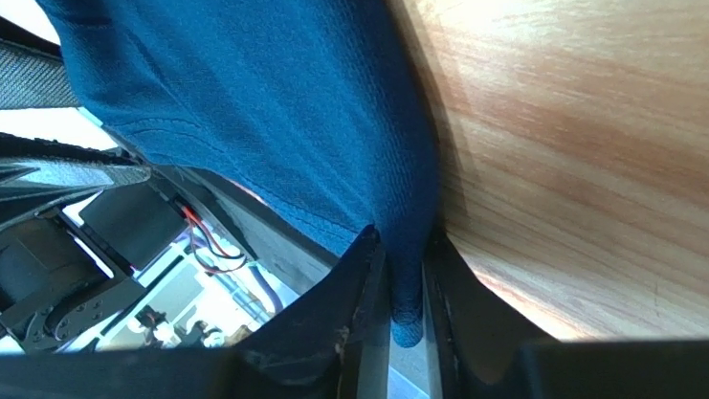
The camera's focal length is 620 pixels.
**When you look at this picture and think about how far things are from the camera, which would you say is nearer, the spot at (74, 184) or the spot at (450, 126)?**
Should be the spot at (450, 126).

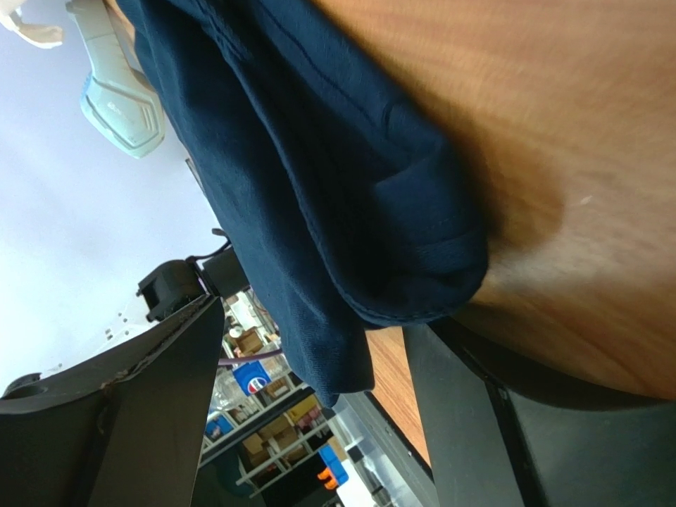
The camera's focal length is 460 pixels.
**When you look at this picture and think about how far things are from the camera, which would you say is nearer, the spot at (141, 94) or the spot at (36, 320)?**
Should be the spot at (141, 94).

